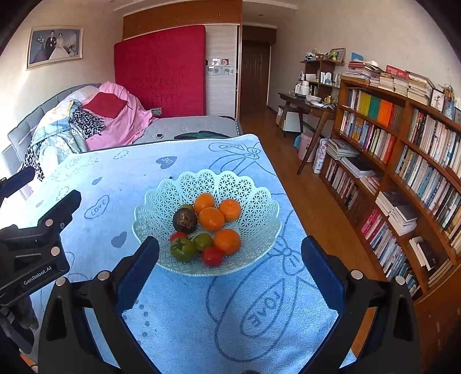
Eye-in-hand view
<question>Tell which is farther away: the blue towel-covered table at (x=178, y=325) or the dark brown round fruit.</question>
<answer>The dark brown round fruit is further away.</answer>
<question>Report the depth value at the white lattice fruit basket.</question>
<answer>That's 0.319 m.</answer>
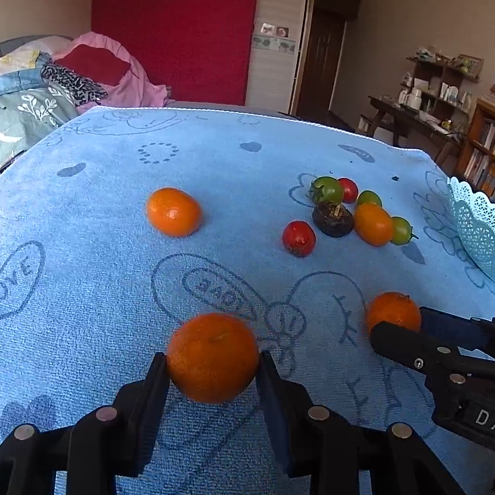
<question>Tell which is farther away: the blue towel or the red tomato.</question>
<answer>The red tomato is further away.</answer>
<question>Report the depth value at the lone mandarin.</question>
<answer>That's 0.193 m.</answer>
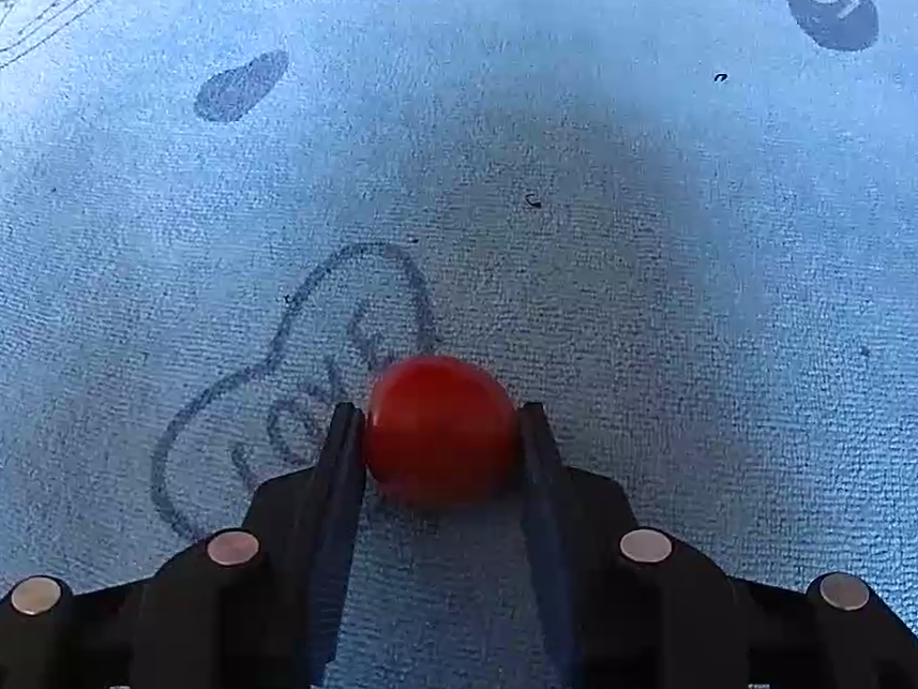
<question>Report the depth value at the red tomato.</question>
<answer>That's 0.109 m.</answer>
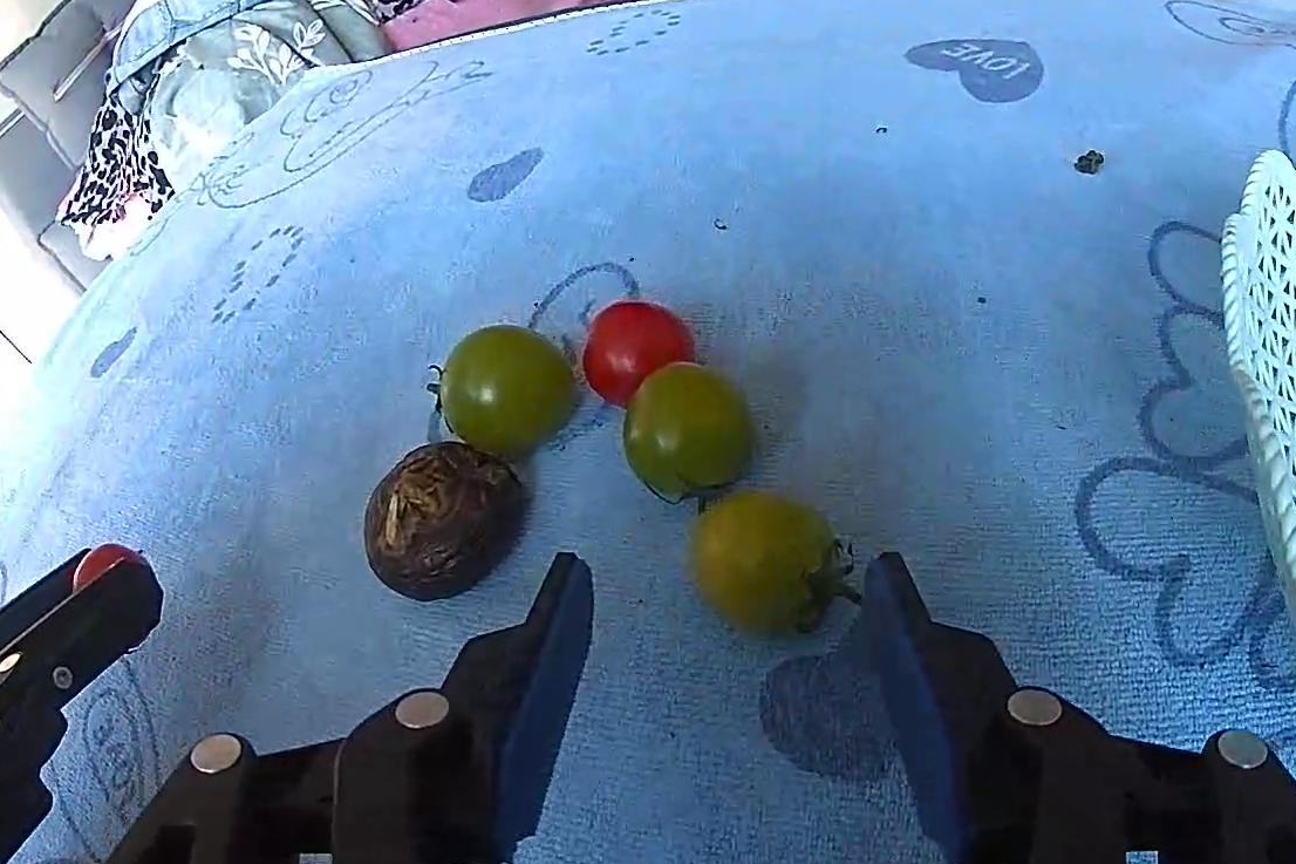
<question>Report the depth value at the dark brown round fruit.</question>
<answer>That's 0.152 m.</answer>
